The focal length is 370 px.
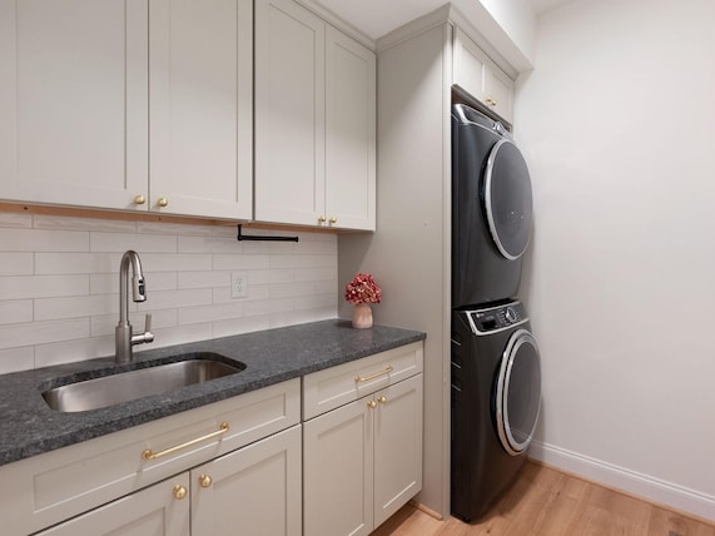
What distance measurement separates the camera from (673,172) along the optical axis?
1.83 m

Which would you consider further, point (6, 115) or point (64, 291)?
point (64, 291)

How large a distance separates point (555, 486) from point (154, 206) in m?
2.40

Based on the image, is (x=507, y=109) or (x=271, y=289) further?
(x=507, y=109)

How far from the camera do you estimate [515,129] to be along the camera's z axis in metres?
2.35

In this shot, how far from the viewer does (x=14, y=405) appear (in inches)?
37.1

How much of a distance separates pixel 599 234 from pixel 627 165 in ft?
1.25

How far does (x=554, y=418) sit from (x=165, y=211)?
2346 mm

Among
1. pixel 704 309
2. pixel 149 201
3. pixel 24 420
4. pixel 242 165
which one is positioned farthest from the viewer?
pixel 704 309

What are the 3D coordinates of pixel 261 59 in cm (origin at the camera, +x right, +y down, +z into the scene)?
(-39, -84, 149)

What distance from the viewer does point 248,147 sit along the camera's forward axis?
57.6 inches

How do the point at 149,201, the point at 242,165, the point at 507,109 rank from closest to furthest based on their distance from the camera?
the point at 149,201 < the point at 242,165 < the point at 507,109

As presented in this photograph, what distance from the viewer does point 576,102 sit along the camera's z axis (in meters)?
2.12

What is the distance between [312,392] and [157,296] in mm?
742

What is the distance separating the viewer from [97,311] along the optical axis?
4.42ft

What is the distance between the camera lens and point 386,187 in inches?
77.5

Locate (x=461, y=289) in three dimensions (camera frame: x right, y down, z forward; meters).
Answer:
(0.49, 0.10, 1.75)

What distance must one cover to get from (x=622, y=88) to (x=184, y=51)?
2131mm

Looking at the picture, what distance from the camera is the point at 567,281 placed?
2161 millimetres

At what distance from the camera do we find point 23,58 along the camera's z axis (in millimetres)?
990

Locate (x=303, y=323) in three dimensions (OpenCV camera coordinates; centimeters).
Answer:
(-29, 30, 203)

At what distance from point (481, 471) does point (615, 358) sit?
0.99 metres

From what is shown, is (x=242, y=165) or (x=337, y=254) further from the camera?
(x=337, y=254)
